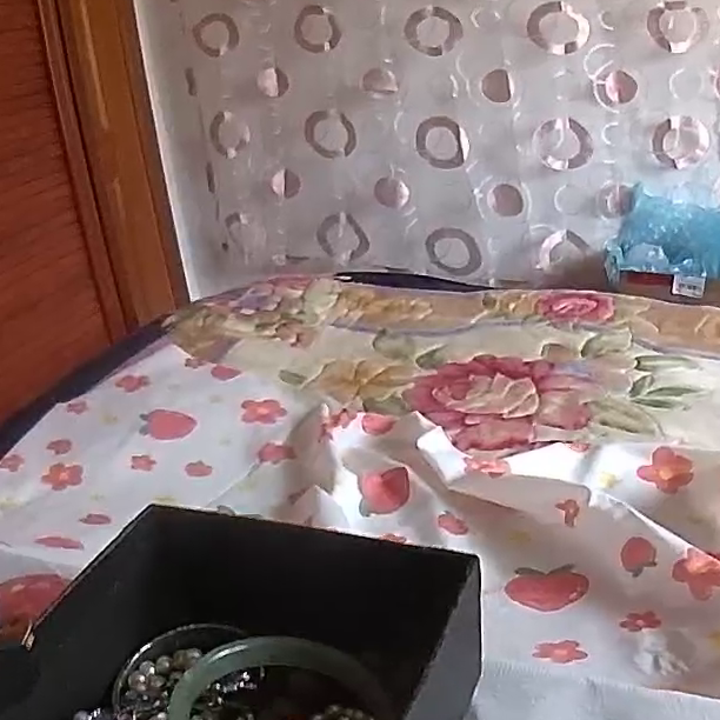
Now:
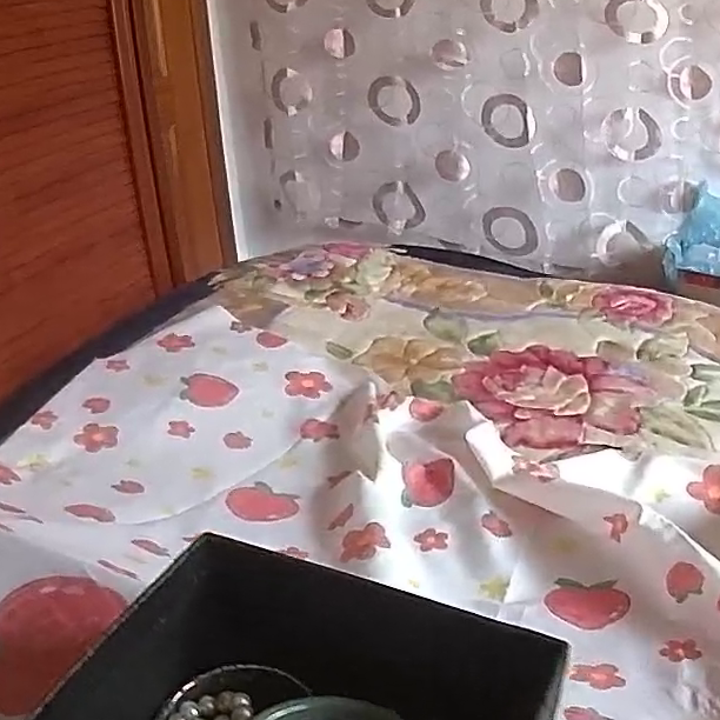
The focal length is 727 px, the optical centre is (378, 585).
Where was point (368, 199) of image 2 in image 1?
[312, 233]
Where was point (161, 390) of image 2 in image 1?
[121, 427]
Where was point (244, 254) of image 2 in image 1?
[194, 295]
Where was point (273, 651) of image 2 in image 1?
[220, 608]
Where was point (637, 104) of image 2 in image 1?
[566, 113]
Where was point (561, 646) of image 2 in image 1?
[471, 559]
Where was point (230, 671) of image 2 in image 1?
[182, 631]
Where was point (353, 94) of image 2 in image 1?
[289, 131]
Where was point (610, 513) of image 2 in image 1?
[561, 500]
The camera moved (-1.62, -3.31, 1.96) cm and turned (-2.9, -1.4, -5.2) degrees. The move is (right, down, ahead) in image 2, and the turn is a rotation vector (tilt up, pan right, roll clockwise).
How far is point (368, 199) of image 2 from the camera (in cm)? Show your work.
Same point in image 1: (312, 233)
Lens distortion: too large to triangulate
Depth ≈ 188.8 cm
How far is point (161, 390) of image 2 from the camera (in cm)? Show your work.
Same point in image 1: (121, 427)
Lens distortion: too large to triangulate
Depth ≈ 88.9 cm
